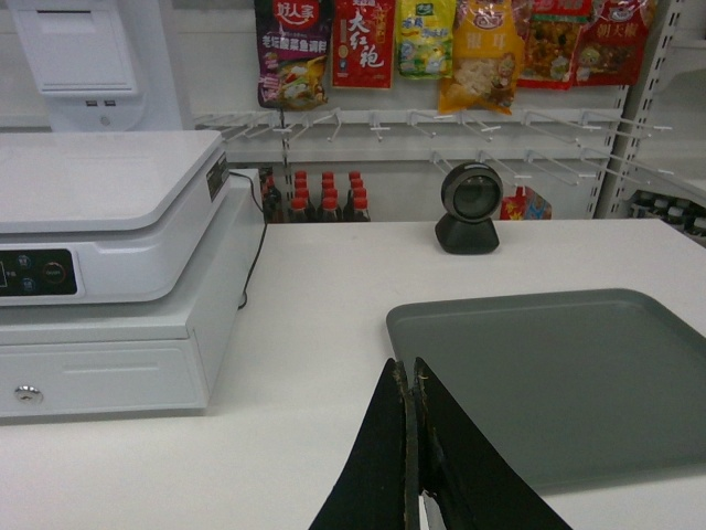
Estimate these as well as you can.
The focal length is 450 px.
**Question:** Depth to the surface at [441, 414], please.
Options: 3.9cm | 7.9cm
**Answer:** 7.9cm

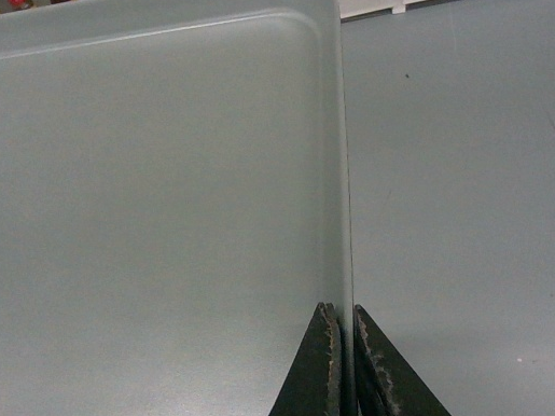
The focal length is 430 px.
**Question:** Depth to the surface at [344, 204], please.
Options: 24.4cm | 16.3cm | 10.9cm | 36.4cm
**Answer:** 10.9cm

